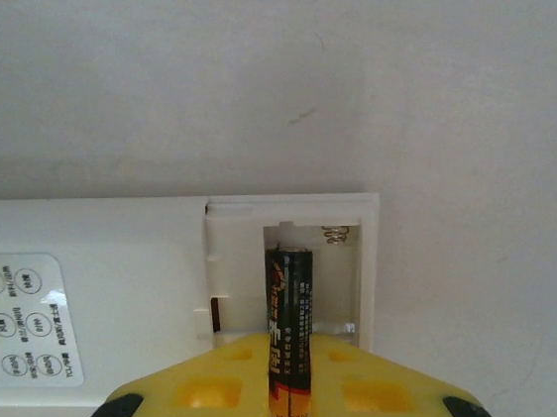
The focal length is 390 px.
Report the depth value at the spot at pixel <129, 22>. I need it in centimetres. 8.8 centimetres
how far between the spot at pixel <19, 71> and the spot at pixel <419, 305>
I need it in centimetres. 11.5 centimetres
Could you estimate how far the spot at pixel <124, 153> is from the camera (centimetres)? 9.6 centimetres
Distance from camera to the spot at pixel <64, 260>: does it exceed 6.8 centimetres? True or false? True
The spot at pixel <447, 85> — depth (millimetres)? 88 millimetres
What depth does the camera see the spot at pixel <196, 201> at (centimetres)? 9.0 centimetres
